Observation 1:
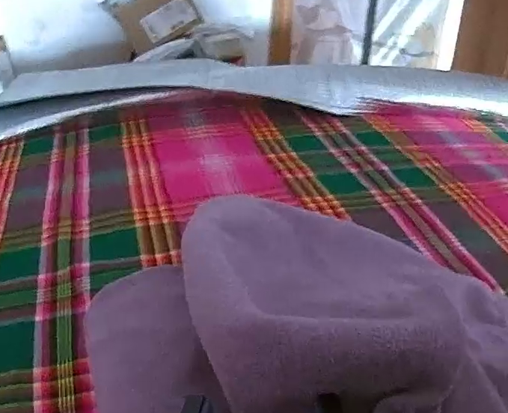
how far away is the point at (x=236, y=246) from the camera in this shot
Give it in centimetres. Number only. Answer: 20.3
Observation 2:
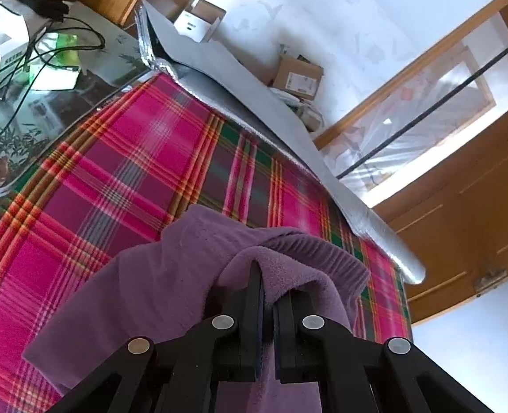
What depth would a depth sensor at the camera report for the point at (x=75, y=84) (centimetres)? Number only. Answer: 41.3
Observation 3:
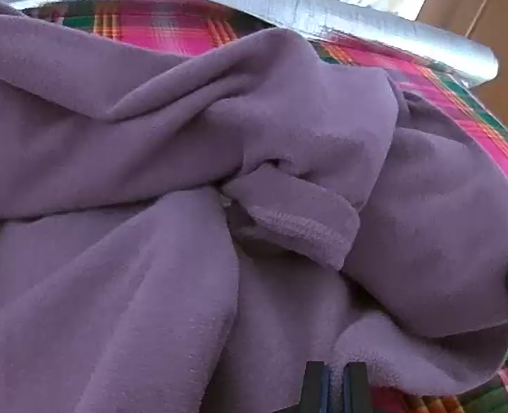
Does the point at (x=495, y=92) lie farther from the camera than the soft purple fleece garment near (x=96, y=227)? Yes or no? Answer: yes
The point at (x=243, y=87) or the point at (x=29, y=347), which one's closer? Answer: point at (x=29, y=347)
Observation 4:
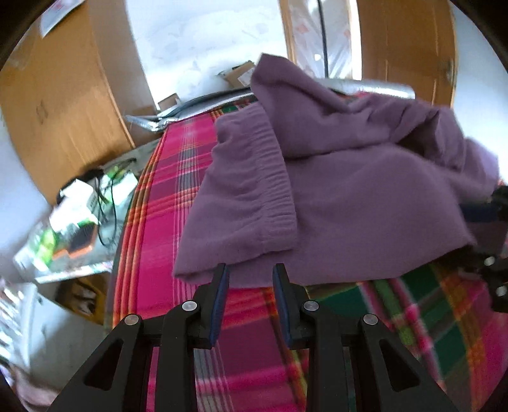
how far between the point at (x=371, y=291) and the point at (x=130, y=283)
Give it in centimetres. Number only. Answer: 20.8
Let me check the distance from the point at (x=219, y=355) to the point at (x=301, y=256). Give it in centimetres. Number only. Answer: 9.5
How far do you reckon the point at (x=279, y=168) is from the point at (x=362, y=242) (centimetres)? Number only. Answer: 9.6
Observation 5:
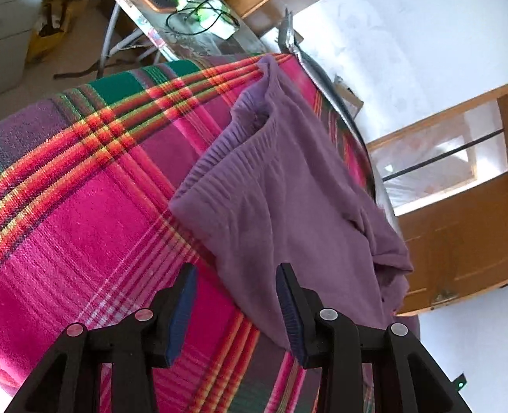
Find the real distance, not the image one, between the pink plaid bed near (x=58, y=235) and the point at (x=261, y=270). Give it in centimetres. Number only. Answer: 12.0
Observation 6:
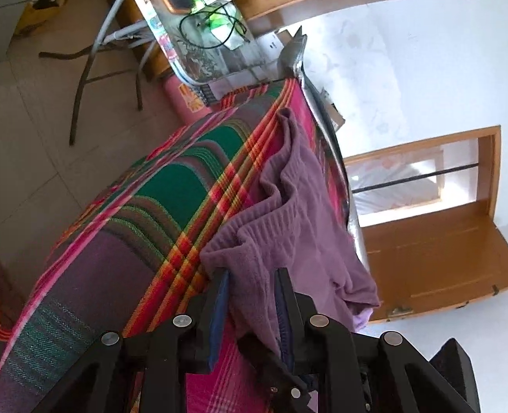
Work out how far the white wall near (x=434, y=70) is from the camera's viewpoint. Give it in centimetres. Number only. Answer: 102.4
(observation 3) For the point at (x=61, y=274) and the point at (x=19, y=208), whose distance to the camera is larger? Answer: point at (x=19, y=208)
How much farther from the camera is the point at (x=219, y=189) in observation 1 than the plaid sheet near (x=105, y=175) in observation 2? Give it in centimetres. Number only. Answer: 12.5
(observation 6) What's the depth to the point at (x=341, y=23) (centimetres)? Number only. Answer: 105.8
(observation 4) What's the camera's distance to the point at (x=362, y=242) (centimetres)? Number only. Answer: 13.9
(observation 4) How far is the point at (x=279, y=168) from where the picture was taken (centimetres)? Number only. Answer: 17.3
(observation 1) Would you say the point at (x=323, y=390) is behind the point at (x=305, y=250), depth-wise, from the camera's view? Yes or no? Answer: no
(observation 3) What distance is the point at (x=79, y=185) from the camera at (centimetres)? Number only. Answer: 19.8
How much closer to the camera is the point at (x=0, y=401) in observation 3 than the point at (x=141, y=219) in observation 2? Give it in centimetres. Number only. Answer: 13.1
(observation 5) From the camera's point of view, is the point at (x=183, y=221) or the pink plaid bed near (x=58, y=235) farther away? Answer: point at (x=183, y=221)
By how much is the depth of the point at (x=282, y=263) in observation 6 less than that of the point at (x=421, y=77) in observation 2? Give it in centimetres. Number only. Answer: 110.2
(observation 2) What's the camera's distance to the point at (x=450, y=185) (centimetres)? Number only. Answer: 141.2
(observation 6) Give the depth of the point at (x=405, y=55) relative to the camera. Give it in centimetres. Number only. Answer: 104.5
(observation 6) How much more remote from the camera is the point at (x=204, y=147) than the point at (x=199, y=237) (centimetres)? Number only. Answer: 2.8
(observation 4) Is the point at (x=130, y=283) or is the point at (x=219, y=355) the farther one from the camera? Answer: point at (x=130, y=283)
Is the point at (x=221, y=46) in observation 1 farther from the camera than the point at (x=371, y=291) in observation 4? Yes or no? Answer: yes
